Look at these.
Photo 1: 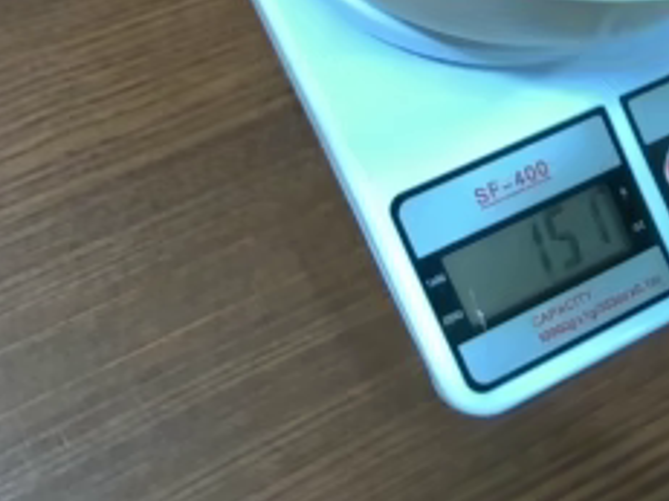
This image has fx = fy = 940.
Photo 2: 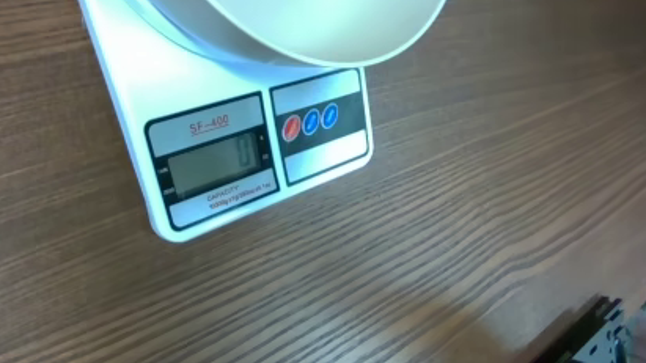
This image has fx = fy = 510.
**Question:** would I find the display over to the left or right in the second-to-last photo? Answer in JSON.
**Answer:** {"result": "right"}

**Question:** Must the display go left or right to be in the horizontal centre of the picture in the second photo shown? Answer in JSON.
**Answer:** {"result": "right"}

